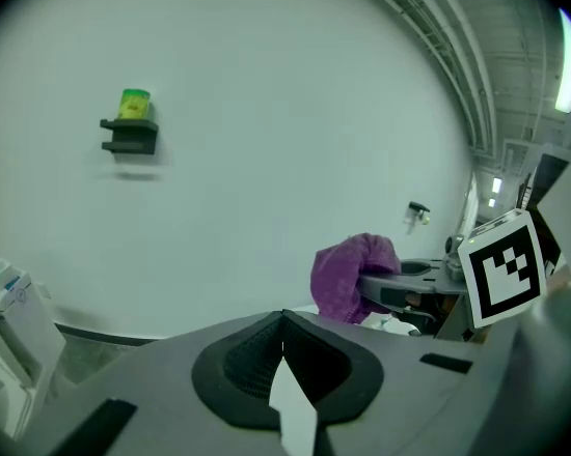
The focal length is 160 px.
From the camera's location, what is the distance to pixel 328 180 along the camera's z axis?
69.8cm

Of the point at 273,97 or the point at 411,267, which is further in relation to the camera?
the point at 273,97

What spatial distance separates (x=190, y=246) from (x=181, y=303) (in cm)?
32.6

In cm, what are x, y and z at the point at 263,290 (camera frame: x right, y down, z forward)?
(-11.6, 33.1, 78.0)

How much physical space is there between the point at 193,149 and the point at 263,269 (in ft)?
1.91

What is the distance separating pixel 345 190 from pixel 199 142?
2.192 feet

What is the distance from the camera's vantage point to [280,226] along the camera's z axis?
0.68 metres

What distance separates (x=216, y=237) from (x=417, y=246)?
194.3 cm

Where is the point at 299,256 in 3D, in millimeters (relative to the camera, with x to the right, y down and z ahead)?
(73, 147, 792)

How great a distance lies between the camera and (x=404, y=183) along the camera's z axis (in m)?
0.97

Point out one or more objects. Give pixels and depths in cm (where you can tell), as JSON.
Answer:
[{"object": "cloth", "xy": [346, 276], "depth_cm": 16.7}, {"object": "green bottle", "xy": [133, 112]}]

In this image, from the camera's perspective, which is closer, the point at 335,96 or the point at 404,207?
the point at 335,96

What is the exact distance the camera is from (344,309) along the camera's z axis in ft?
0.55

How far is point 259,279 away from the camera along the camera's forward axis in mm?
743

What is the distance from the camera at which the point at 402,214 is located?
1.08 metres

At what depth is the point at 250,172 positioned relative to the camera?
0.55 m

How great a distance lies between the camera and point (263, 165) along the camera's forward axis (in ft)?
1.83

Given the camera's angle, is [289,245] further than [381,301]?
Yes
